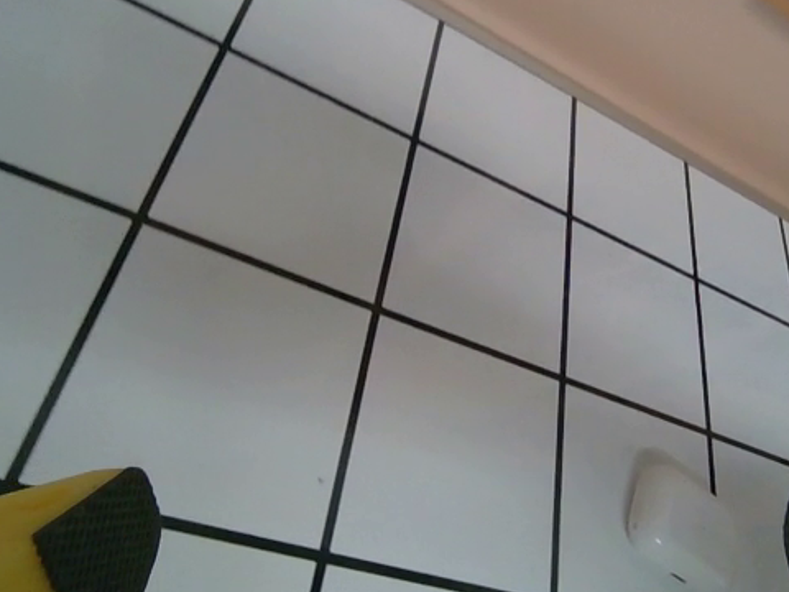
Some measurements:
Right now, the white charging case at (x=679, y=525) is 23.1 cm from the gripper tips.
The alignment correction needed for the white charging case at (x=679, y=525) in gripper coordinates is 9.5 cm to the right and 16.0 cm down.
